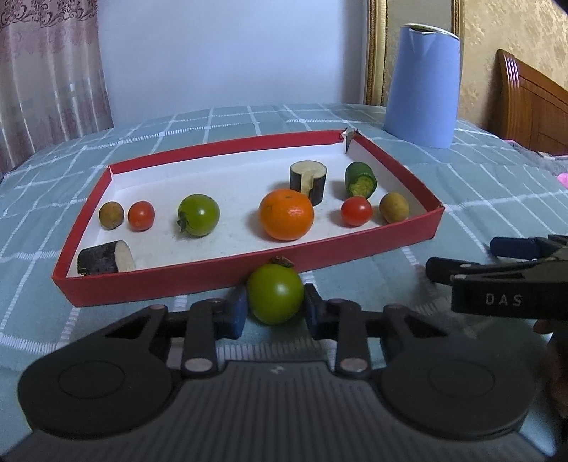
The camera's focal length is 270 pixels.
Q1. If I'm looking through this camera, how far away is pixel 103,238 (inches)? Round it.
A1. 8 inches

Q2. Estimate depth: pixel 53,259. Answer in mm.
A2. 187 millimeters

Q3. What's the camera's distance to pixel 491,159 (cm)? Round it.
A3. 39 centimeters

